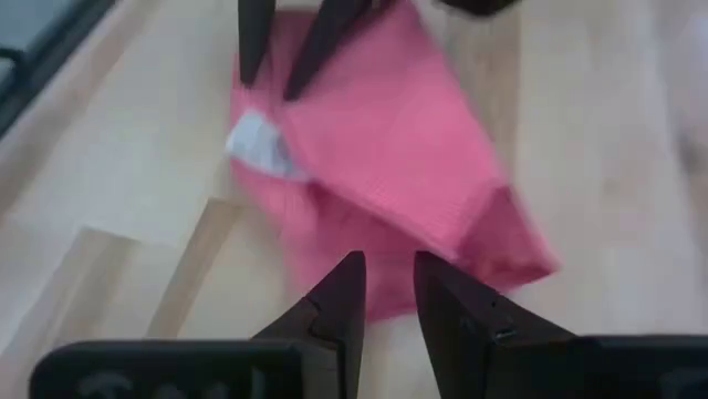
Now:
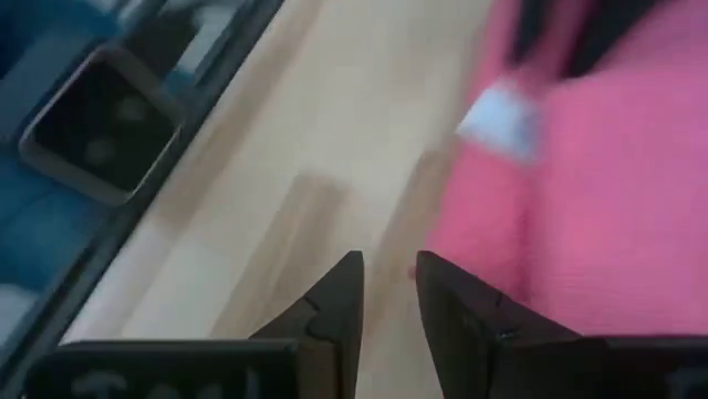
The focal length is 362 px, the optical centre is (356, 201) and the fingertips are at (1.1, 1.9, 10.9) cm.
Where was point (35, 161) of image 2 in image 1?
out of view
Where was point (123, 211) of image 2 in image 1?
out of view
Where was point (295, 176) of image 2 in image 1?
[77, 233]
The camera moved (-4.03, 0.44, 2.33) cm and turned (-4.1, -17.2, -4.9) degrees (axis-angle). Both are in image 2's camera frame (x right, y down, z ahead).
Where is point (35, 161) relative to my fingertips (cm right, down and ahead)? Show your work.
Same point in image 1: out of view, so can't triangulate
Depth ≈ 10.6 cm
Right of the camera = (x - centre x) × depth / focal length = (35 - 356) × 10.6 / 362 = -9.4 cm
Down from the camera = (y - centre y) × depth / focal length = (161 - 201) × 10.6 / 362 = -1.2 cm
From the fingertips = (right, down, depth) - fingertips = (-9.4, -1.2, 10.6) - (1.1, 1.9, 10.9) = (-10.5, -3.1, -0.3) cm
Is that point where the fingertips would close? no
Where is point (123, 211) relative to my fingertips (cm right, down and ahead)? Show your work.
Same point in image 1: out of view, so can't triangulate
Depth ≈ 14.6 cm
Right of the camera = (x - centre x) × depth / focal length = (123 - 356) × 14.6 / 362 = -9.4 cm
Down from the camera = (y - centre y) × depth / focal length = (211 - 201) × 14.6 / 362 = 0.4 cm
From the fingertips = (right, down, depth) - fingertips = (-9.4, 0.4, 14.6) - (1.1, 1.9, 10.9) = (-10.5, -1.5, 3.7) cm
Is that point where the fingertips would close? no
